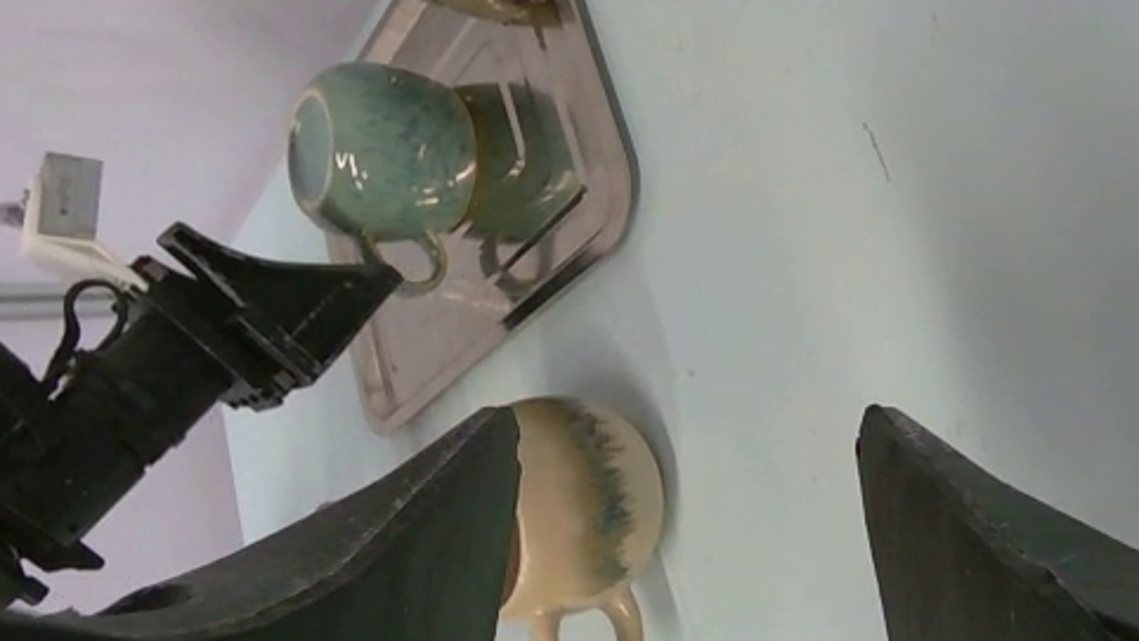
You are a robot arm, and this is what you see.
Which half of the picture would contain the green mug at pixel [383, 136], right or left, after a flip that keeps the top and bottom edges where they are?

right

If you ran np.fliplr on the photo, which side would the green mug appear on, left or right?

right

